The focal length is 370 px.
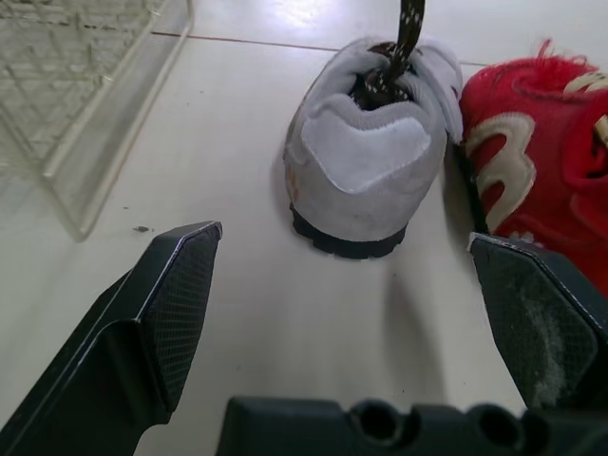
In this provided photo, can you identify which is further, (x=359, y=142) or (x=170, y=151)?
(x=170, y=151)

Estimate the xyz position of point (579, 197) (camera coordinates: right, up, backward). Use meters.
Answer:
(0.091, 0.010, -0.122)

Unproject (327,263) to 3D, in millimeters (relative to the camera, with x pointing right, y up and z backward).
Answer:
(9, -14, -151)

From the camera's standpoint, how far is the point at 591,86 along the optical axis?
0.15 meters

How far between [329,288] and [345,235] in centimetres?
2.2

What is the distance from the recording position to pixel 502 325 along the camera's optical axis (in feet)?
0.28

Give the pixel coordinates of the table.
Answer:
(238, 314)

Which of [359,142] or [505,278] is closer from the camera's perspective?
[505,278]

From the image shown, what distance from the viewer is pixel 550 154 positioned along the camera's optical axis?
132 millimetres

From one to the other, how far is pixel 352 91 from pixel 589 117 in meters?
0.08

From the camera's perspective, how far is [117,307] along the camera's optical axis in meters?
0.06

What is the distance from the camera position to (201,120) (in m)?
0.20

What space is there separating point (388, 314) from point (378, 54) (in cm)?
9.7

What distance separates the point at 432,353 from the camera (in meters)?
0.13

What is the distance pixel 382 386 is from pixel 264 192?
9.5 cm

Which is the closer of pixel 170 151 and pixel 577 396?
pixel 577 396

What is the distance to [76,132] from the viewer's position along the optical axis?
5.69 inches

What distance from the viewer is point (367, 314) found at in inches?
5.53
